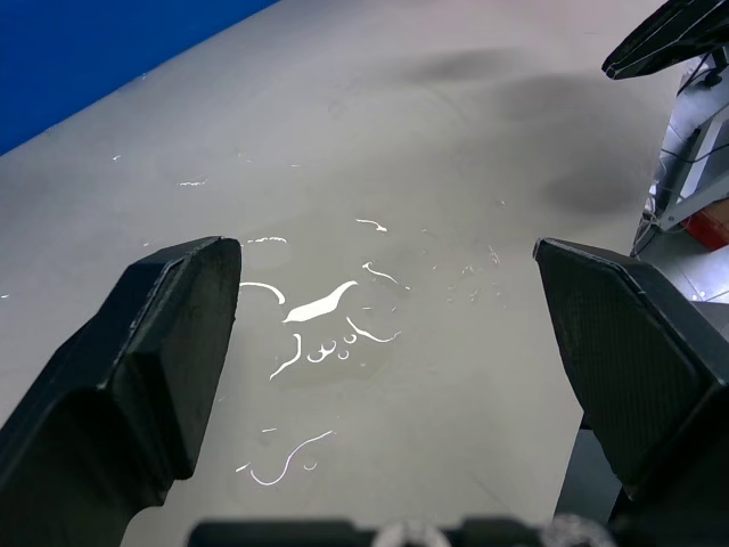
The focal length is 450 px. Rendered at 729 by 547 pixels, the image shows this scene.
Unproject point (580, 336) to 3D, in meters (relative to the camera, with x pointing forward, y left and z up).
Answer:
(0.081, -0.040, -0.012)

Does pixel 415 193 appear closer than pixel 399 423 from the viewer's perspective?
No

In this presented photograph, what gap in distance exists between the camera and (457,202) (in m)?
0.192

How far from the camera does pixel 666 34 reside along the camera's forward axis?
0.580ft

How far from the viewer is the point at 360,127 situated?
0.673 feet

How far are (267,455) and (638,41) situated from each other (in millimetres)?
214

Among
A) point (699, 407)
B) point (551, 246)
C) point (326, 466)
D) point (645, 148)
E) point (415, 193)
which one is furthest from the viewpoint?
point (645, 148)

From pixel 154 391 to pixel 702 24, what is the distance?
22.5cm

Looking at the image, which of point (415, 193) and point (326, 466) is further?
point (415, 193)

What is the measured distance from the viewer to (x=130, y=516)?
6.3cm

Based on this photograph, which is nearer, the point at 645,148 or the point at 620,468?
the point at 620,468

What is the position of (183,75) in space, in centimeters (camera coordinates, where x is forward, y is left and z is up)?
(20.2, 8.1, 8.9)

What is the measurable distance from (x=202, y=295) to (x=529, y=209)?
16.5 cm

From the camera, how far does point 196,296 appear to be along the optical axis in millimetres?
72

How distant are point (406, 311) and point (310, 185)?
0.064 meters

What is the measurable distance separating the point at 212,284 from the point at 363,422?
0.237ft

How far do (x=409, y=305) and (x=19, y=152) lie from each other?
155mm

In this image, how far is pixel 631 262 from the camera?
7.4 centimetres

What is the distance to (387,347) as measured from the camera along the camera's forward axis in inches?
5.82

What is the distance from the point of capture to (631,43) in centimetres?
18.8

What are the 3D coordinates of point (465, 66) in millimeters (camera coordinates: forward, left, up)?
(252, -59, 117)

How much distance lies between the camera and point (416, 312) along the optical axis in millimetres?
157

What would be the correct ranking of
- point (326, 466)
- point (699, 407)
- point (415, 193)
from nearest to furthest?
point (699, 407) → point (326, 466) → point (415, 193)
